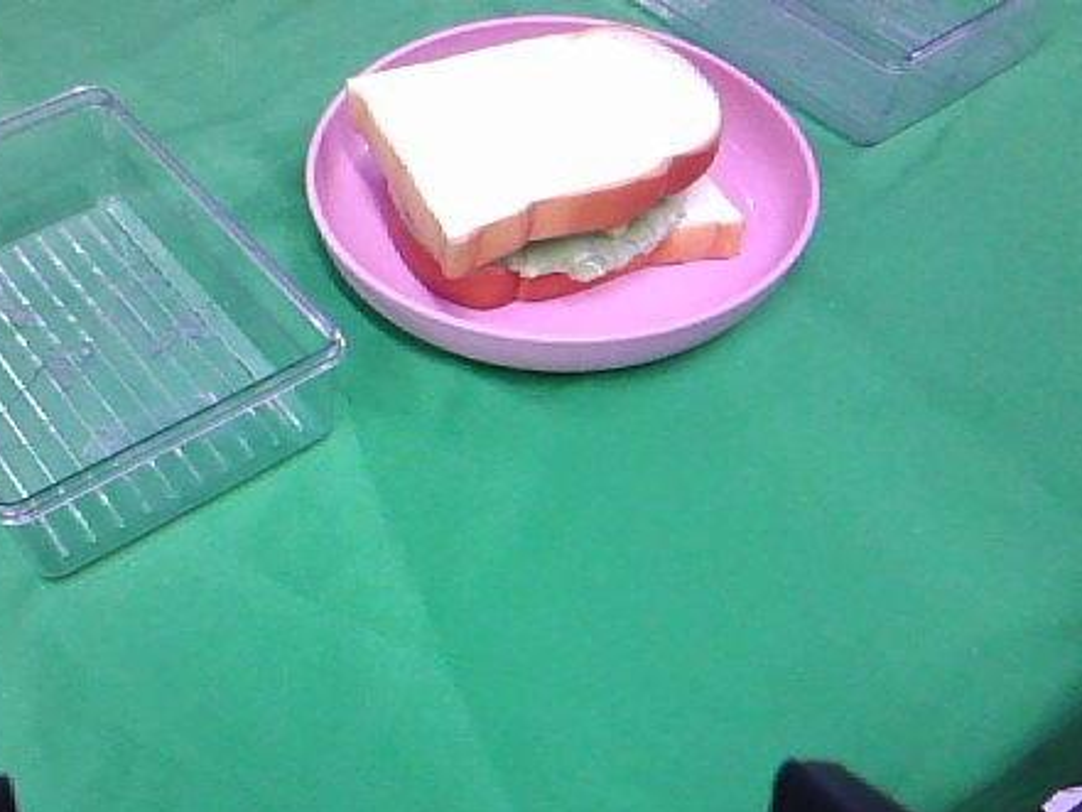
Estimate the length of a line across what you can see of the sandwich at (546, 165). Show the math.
Actual size: about 13.4 cm
Opposite edges: (386, 201), (719, 128)
Size in pixels = sqrt((719 - 386)^2 + (201 - 128)^2) = 341 px
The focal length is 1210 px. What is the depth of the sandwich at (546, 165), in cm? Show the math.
Distance from the camera = focal length * actual size / size in pixels = 1210 * 13.4 / 341 = 47.5 cm
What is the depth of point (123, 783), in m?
0.379
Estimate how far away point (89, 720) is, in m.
0.392
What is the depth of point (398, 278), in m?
0.504
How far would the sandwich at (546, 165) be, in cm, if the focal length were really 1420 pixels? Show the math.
Distance from the camera = focal length * actual size / size in pixels = 1420 * 13.4 / 341 = 55.8 cm
